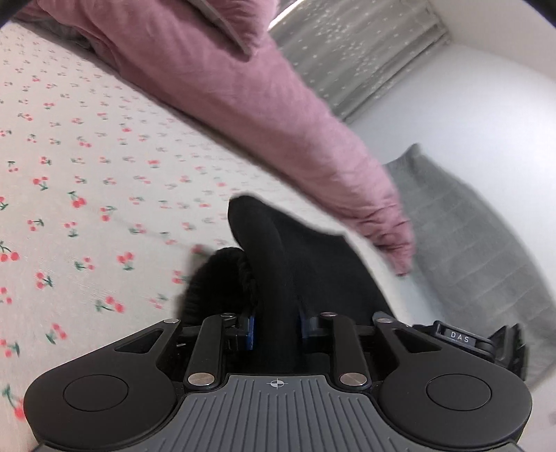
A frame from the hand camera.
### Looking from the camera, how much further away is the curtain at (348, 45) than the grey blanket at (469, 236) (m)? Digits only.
0.643

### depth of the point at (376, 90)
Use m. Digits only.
2.040

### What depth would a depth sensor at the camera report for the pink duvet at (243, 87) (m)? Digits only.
0.396

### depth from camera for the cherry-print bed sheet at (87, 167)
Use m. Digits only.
0.169

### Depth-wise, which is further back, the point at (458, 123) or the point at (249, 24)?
point at (458, 123)

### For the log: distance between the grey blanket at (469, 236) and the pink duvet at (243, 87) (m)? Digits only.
1.274

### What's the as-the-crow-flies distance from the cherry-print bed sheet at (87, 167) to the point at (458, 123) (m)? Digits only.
2.117

